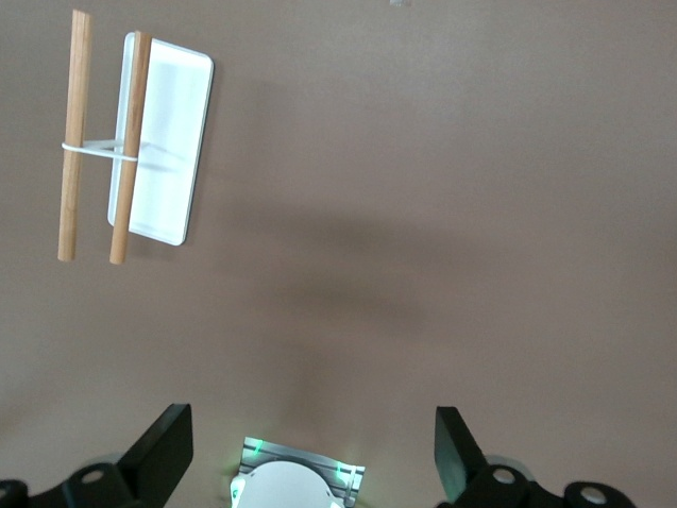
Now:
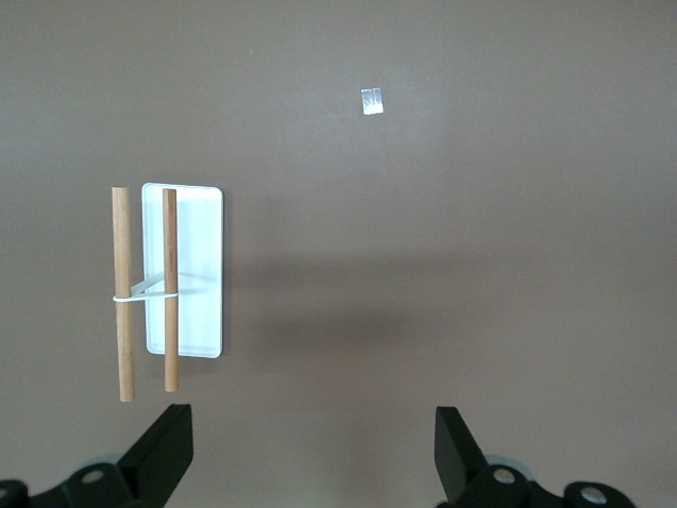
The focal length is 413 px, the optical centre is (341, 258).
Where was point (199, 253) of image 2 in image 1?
[177, 128]
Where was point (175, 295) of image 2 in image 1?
[134, 160]
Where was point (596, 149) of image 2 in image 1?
[647, 107]
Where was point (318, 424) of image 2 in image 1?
[269, 339]
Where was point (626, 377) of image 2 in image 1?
[599, 368]
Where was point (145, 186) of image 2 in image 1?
[128, 35]
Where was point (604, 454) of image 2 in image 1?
[552, 437]
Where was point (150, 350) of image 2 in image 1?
[110, 221]
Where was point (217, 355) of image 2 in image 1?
[178, 243]
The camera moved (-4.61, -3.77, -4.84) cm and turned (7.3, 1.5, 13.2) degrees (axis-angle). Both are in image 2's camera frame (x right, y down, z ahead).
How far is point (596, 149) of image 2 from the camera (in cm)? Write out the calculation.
Match in image 1: (647, 107)
Lens distortion: small
Corrected for the turn = (647, 107) rotated by (-7.3, -1.5, -13.2) degrees = (583, 106)
Shift in y = 106 - 149 = -43 px
Pixels from centre = 106 - 258 = -152 px
Depth = (focal length * move down - pixels from centre * move ahead) / shift = (413 * (-3.77) - (-152) * (-4.84)) / (-43) = (-1557.01 - 735.68) / (-43) = -2292.69 / (-43) = 53.3 cm
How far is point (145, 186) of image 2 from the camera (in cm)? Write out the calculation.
Match in image 1: (128, 35)
Lens distortion: small
Corrected for the turn = (128, 35) rotated by (-7.3, -1.5, -13.2) degrees = (87, 148)
Shift in x = 87 - 145 = -58 px
Pixels from centre = 87 - 341 = -254 px
Depth = (focal length * move right - pixels from centre * move ahead) / shift = (413 * (-4.61) - (-254) * (-4.84)) / (-58) = (-1903.93 - 1229.36) / (-58) = -3133.29 / (-58) = 54.0 cm
